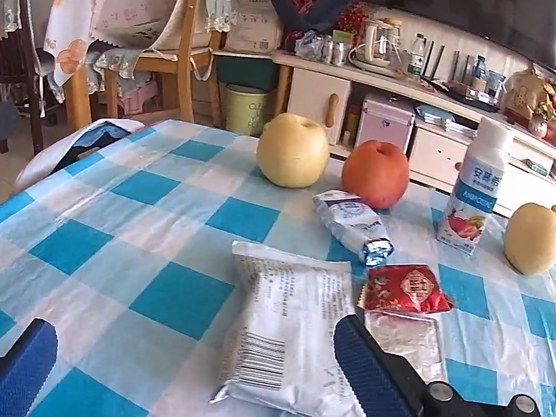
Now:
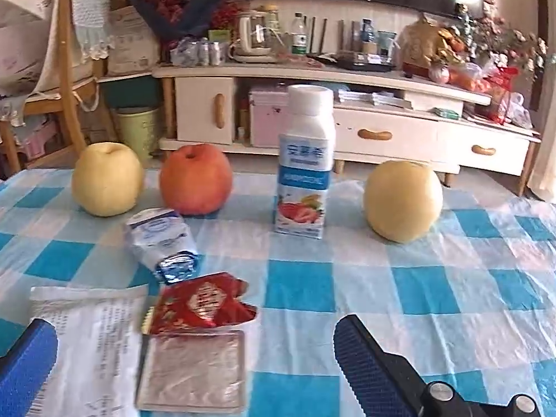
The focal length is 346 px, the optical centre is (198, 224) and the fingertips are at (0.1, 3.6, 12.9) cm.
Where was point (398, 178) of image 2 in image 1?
[541, 220]
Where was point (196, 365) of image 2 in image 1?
[408, 343]
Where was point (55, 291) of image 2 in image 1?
[262, 250]
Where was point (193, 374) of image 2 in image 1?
[407, 351]
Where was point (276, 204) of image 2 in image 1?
[444, 216]
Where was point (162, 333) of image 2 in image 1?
[376, 310]
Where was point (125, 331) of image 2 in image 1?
[343, 302]
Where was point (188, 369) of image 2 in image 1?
[402, 346]
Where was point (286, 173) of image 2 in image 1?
[466, 191]
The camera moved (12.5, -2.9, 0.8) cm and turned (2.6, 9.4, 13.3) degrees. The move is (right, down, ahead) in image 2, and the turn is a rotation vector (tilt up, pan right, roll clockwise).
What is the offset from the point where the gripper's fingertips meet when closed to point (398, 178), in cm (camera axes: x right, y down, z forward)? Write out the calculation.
In image 1: (541, 220)
Lens distortion: too large to triangulate
Depth ≈ 27.0 cm
Right of the camera ≈ 17.9 cm
Down from the camera ≈ -4.1 cm
From the fingertips = (right, down, depth) - fingertips = (17.9, -4.1, 27.0) - (0.1, 3.6, 12.9) = (17.8, -7.7, 14.1) cm
Would the fingertips close on that exact spot? no
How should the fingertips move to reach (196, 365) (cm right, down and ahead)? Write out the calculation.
In image 1: (408, 343)
Lens distortion: too large to triangulate
Depth ≈ 20.1 cm
Right of the camera ≈ -0.1 cm
Down from the camera ≈ 8.7 cm
From the fingertips = (right, down, depth) - fingertips = (-0.1, 8.7, 20.1) - (0.1, 3.6, 12.9) = (-0.2, 5.1, 7.2) cm
Would the fingertips close on that exact spot? no
